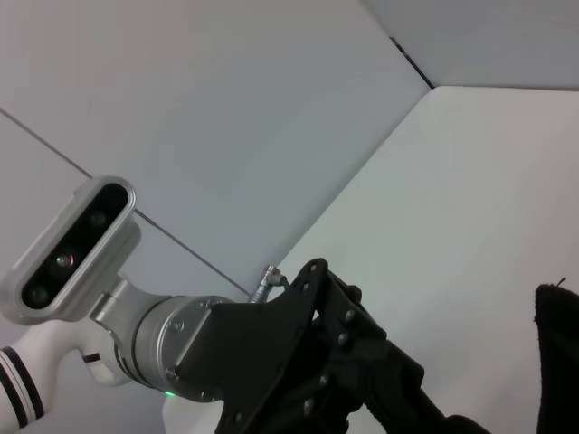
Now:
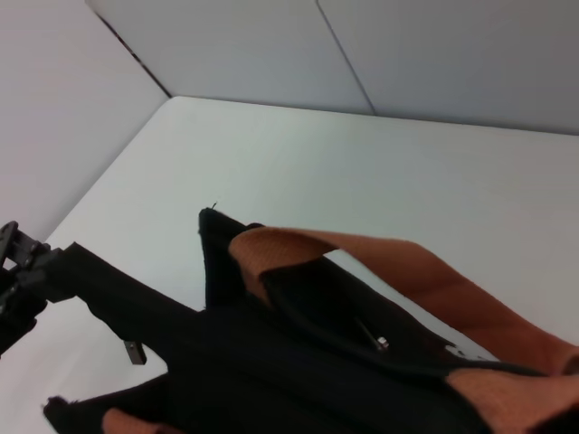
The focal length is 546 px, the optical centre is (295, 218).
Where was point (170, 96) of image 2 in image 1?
[432, 86]
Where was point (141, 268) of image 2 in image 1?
[403, 272]
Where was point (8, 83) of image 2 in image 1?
[283, 80]
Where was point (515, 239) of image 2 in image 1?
out of view
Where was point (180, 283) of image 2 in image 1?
[448, 295]
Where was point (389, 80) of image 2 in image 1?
out of view
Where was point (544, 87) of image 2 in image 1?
out of view
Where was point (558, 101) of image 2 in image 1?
out of view
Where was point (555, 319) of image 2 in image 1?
out of view
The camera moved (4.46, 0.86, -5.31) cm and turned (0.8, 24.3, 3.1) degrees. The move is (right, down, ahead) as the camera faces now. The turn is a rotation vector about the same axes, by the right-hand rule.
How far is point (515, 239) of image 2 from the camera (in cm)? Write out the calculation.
Match in image 1: out of view, so can't triangulate
Depth by eye ≈ 41.8 cm
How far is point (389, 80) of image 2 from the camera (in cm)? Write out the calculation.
Match in image 1: out of view, so can't triangulate
Depth by eye ≈ 53.3 cm
